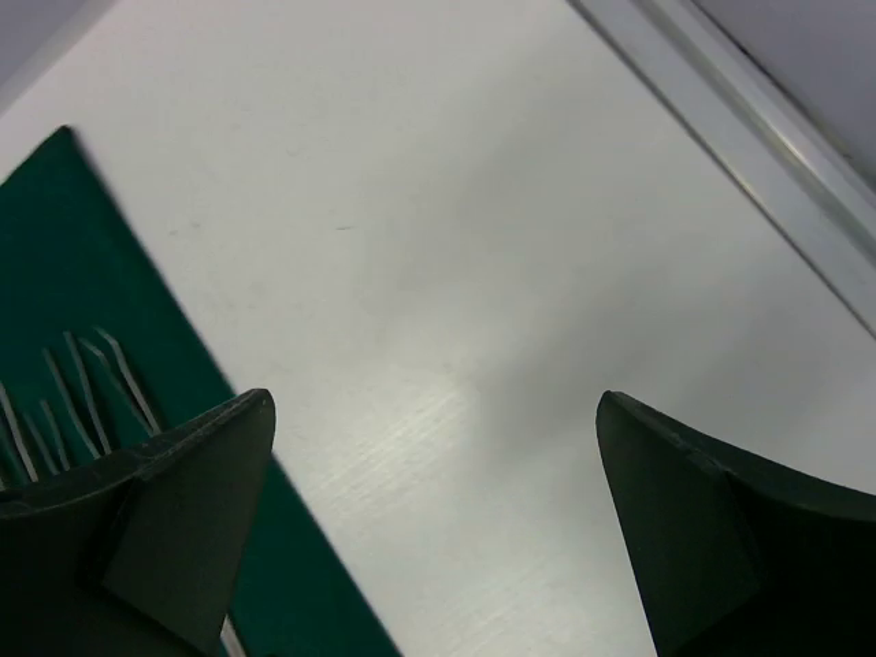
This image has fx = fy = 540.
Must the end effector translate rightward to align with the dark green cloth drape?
no
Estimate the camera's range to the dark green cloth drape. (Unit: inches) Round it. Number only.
14
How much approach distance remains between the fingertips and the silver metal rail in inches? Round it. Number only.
7
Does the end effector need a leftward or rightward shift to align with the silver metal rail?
right
